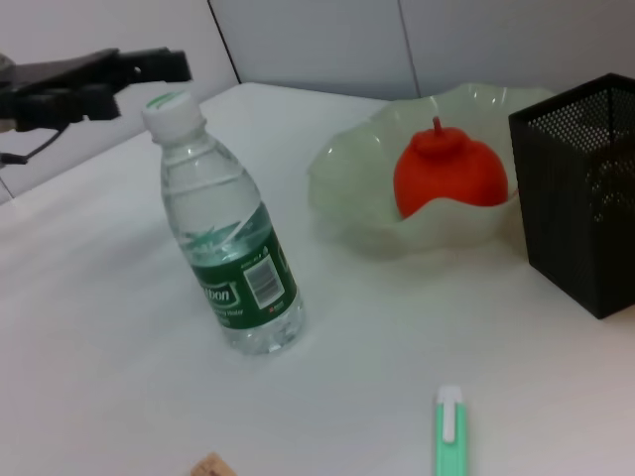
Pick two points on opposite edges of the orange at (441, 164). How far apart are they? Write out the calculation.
Physical span: about 7.6 cm
Opposite edges: (395, 170), (498, 157)
Span in the image = sqrt((498 - 395)^2 + (170 - 157)^2) = 104 px
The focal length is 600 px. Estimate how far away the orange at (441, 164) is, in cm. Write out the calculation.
Distance from the camera = focal length * physical span / span in the image = 600 * 7.6 / 104 = 43.8 cm
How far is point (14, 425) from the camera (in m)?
0.425
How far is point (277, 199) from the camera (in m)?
0.595
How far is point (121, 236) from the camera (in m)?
0.631
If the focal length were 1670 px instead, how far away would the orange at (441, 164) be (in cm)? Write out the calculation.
Distance from the camera = focal length * physical span / span in the image = 1670 * 7.6 / 104 = 122.0 cm
